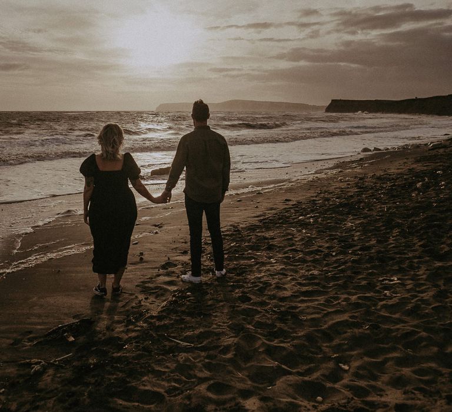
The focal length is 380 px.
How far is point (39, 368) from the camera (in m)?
3.03
